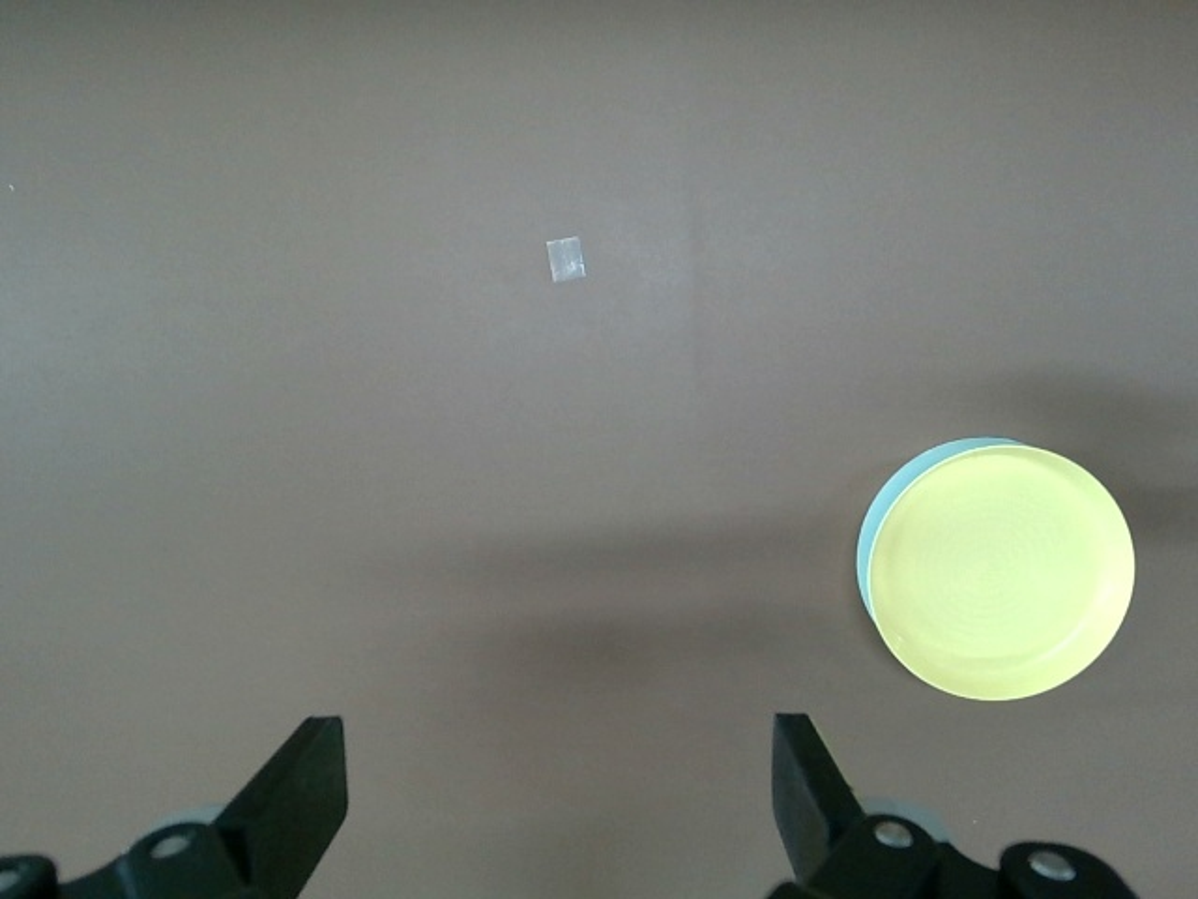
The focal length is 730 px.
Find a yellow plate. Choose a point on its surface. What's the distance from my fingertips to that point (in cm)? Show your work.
Where the fingertips would meet: pixel (559, 732), depth ≈ 16.4 cm
Yellow plate: pixel (1004, 557), depth ≈ 52.0 cm
Ahead = object depth - fingertip depth = 52.0 - 16.4 = 35.6 cm
Right of the fingertips ≈ 29.8 cm
Down from the fingertips ≈ 1.0 cm
Straight-line distance = sqrt(ahead^2 + right^2 + down^2) = sqrt(35.6^2 + 29.8^2 + 1.0^2) = 46.4 cm
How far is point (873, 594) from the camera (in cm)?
51.8
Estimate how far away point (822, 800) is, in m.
0.116
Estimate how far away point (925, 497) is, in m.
0.517
